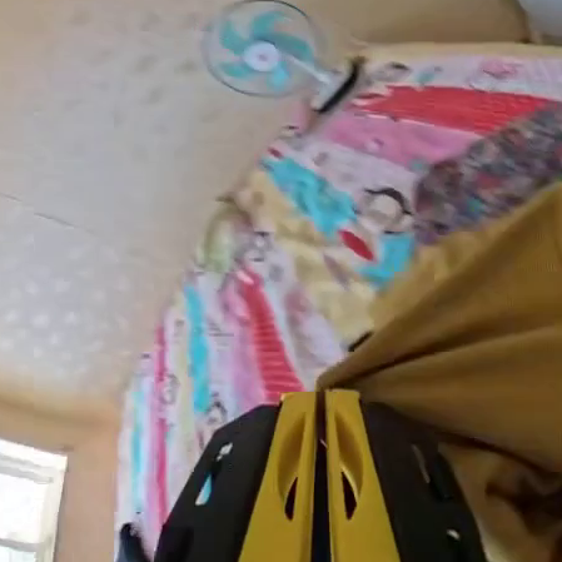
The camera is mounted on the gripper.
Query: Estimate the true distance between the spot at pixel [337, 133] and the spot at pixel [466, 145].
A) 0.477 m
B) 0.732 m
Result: A)
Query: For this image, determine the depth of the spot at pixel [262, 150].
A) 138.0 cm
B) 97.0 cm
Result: A)
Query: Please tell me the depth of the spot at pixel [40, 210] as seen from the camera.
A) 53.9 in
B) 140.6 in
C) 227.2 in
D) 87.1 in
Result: A)
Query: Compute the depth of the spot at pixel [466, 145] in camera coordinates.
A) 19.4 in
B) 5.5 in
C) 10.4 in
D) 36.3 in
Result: A)
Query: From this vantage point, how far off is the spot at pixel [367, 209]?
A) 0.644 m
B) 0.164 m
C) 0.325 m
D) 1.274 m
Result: A)
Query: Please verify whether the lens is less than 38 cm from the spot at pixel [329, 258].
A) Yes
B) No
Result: B)
